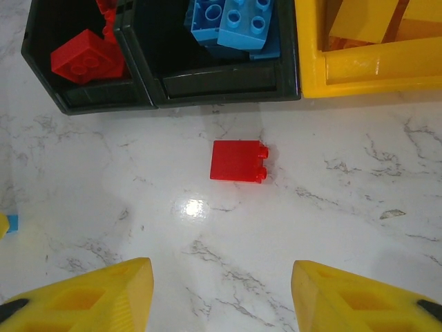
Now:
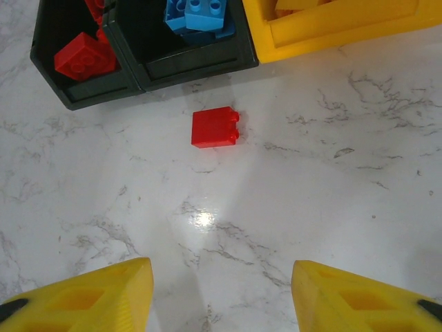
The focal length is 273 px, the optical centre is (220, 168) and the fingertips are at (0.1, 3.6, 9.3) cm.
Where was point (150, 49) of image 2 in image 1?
[168, 59]
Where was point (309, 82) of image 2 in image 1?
[355, 123]
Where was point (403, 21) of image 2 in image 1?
out of view
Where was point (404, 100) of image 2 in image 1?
out of view
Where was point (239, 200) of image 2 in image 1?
[262, 250]
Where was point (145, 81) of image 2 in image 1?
[159, 98]
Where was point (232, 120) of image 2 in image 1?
[261, 156]
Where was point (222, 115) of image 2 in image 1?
[249, 149]
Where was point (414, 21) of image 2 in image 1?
out of view
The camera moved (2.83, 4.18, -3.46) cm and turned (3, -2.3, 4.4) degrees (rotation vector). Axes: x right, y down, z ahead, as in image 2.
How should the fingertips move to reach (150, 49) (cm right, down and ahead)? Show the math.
In image 1: (168, 59)
Lens distortion: small
Without the rotation = (168, 59) rotated by (-3, 2.3, -4.4) degrees = (173, 80)
Parallax in y = 80 - 49 = 31 px
Pixels from centre = 80 - 168 = -88 px
Depth = (focal length * move down - pixels from centre * move ahead) / parallax = (273 * 4.18 - (-88) * (-3.46)) / 31 = (1141.14 - 304.48) / 31 = 836.66 / 31 = 27.0 cm
Right of the camera = (x - centre x) * depth / focal length = (150 - 220) * 27.0 / 273 = -6.9 cm
Down from the camera = (y - centre y) * depth / focal length = (49 - 168) * 27.0 / 273 = -11.8 cm
Offset = (right, down, depth) - fingertips = (-6.9, -11.8, 27.0) - (0.1, 3.6, 9.3) = (-7.0, -15.4, 17.7) cm
Is that point where the fingertips would close? no
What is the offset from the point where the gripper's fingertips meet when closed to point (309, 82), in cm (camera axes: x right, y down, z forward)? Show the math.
In image 1: (355, 123)
Lens distortion: small
Without the rotation = (355, 123) rotated by (-3, 2.3, -4.4) degrees = (364, 126)
Parallax in x = 364 - 309 = 55 px
Pixels from centre = 364 - 220 = 144 px
Depth = (focal length * move right - pixels from centre * move ahead) / parallax = (273 * 2.83 - 144 * (-3.46)) / 55 = (772.59 - (-498.24)) / 55 = 1270.83 / 55 = 23.1 cm
Right of the camera = (x - centre x) * depth / focal length = (309 - 220) * 23.1 / 273 = 7.5 cm
Down from the camera = (y - centre y) * depth / focal length = (82 - 168) * 23.1 / 273 = -7.3 cm
Offset = (right, down, depth) - fingertips = (7.5, -7.3, 23.1) - (0.1, 3.6, 9.3) = (7.4, -10.9, 13.8) cm
Is that point where the fingertips would close? no
